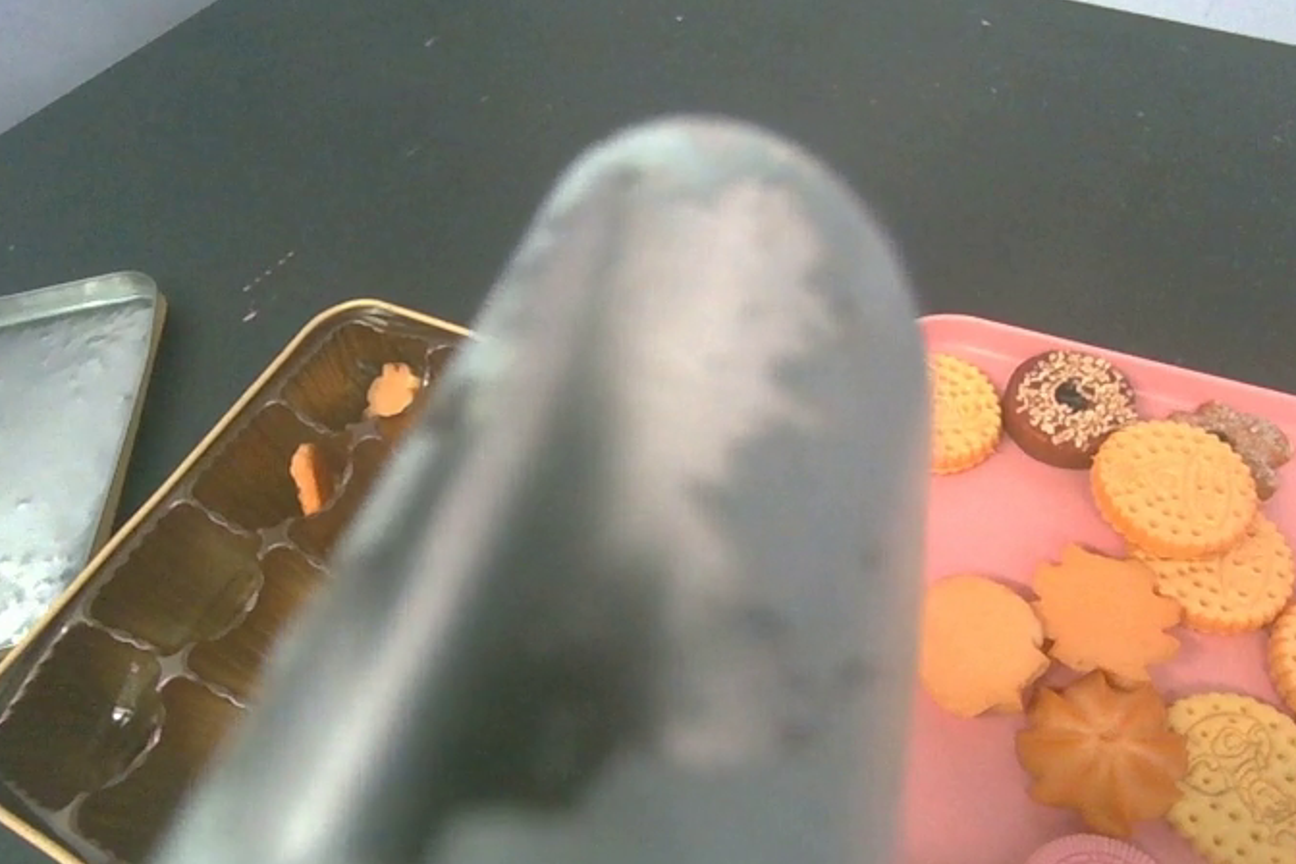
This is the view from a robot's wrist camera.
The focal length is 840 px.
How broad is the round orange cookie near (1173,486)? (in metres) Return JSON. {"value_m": 0.047}
